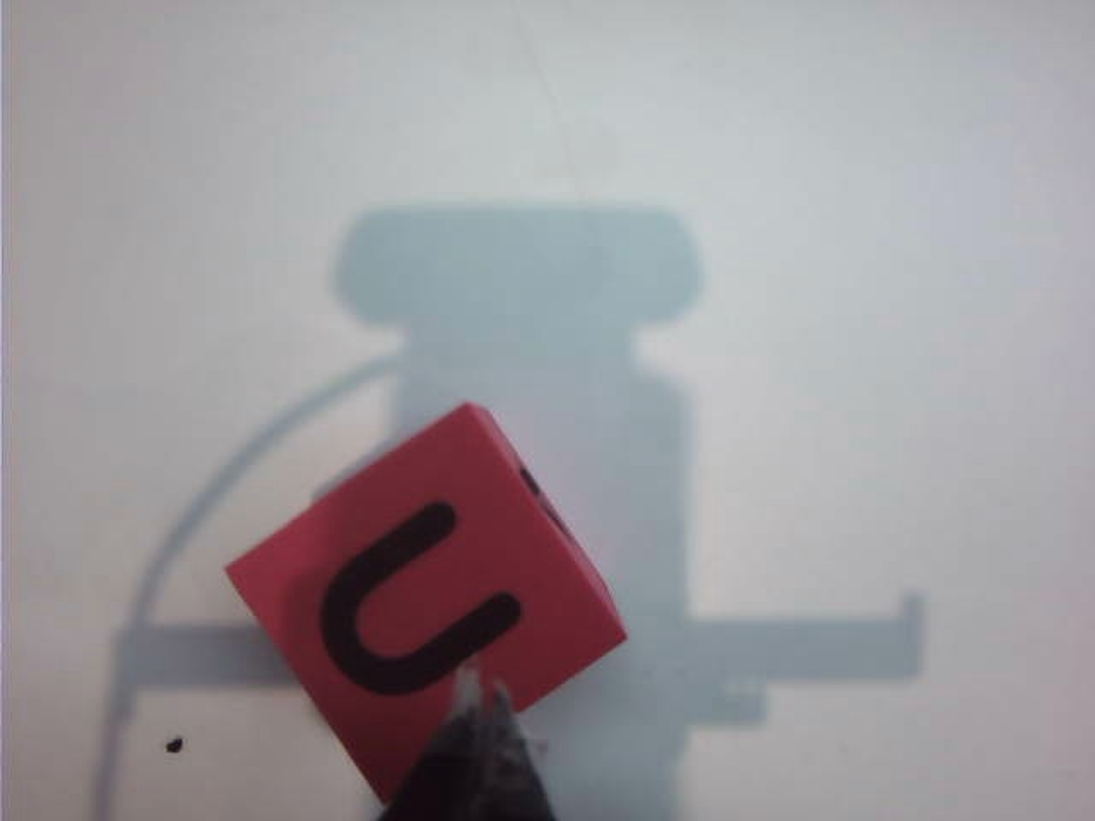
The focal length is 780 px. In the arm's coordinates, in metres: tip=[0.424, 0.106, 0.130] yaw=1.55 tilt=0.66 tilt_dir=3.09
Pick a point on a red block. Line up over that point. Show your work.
Red block: at (435, 563)
Where the gripper would land: (503, 647)
Offset right in the picture ≈ -0.011 m
Offset up in the picture ≈ 0.014 m
Picture right, in the arm's axes = (cos(yaw), sin(yaw)) = (cos(1.55), sin(1.55)) = (0.021, 1.000)
Picture up, in the arm's axes = (-sin(yaw), cos(yaw)) = (-1.000, 0.021)
Move = offset right × picture right + offset up × picture up = -0.011 × (0.021, 1.000) + 0.014 × (-1.000, 0.021) = (-0.014, -0.011) m
Target = tip + move = (0.424, 0.106) + (-0.014, -0.011) = (0.410, 0.095) m
Distance to move = √((-0.014)² + (-0.011)²) = 0.018 m
Already lined up (within 0.02 m)? 0.018 < 0.02, so yes
